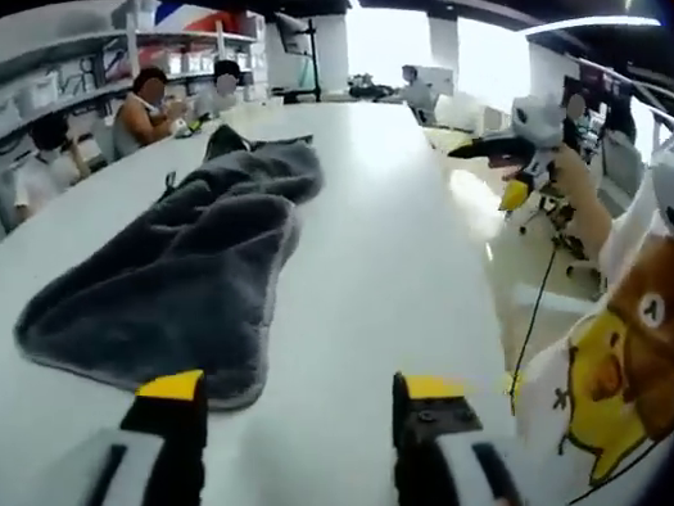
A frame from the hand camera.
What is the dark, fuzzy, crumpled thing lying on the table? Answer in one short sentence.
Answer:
It looks like a dark grey plush towel or cloth.
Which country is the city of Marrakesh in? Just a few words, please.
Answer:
Morocco
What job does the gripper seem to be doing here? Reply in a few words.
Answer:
Handling or folding a cloth
Which is farther out, the spot at [288, 468] or the towel at pixel [185, 279]? Tell me briefly.
Answer:
Probably the towel at pixel [185, 279].
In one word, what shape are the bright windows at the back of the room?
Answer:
Rectangular
Work out how far the spot at [335, 308] is from the camera's viewpoint. Tell me briefly.
Answer:
23.8 cm from the camera.
